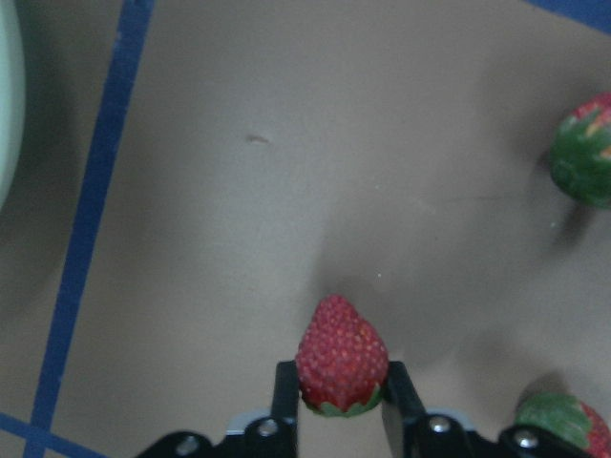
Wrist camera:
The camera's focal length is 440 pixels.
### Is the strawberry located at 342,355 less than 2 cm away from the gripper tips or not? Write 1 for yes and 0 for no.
0

